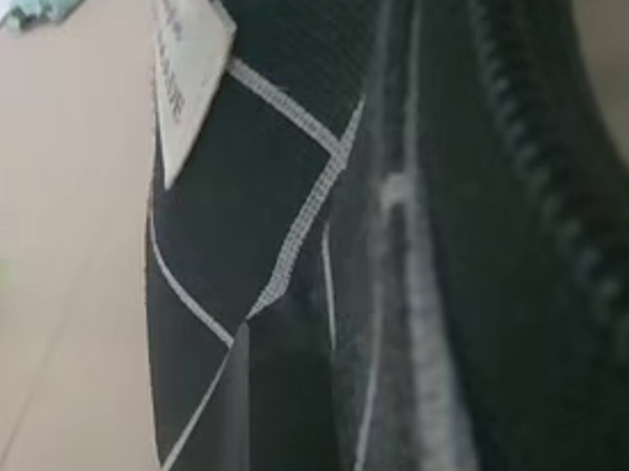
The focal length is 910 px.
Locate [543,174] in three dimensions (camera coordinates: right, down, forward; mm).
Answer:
(19, -5, 79)

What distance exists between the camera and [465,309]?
0.276 ft

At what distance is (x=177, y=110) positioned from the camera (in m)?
0.138

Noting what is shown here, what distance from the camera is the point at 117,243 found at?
0.307m

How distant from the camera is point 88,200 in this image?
0.346m

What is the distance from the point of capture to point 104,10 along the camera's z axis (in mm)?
489

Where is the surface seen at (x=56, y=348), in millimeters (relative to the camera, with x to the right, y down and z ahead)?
(-86, 38, 291)

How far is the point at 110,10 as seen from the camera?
0.479 m

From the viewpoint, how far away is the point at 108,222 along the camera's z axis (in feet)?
1.056

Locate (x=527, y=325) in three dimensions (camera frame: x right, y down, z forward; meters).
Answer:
(0.018, 0.008, 0.077)

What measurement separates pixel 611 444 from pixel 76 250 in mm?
281

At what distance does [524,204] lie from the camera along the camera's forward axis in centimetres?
7.9

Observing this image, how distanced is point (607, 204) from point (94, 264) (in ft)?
0.833

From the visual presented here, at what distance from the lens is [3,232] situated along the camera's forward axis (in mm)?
388
